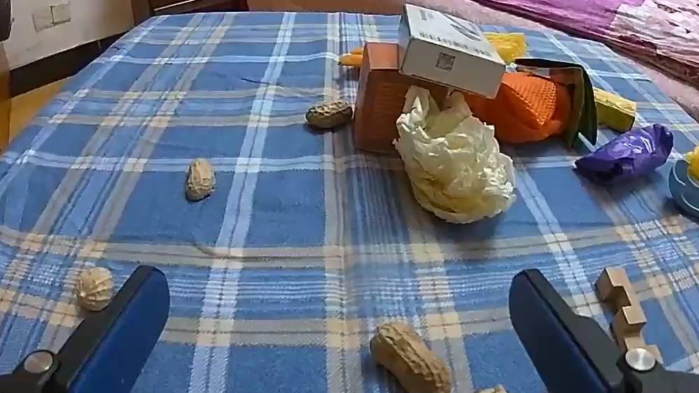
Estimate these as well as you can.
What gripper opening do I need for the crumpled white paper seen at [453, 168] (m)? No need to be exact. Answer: My estimate is 0.05 metres.
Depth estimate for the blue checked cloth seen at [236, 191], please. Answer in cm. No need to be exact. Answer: About 21 centimetres from the camera.
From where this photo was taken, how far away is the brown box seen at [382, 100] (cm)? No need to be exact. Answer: Close to 23 centimetres.
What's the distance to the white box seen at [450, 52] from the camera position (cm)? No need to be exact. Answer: It's 19 centimetres away.
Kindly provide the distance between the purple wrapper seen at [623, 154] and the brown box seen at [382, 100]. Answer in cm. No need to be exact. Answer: It comes to 14 centimetres.
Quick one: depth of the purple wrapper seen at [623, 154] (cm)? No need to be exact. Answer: The purple wrapper seen at [623, 154] sits about 21 centimetres away.
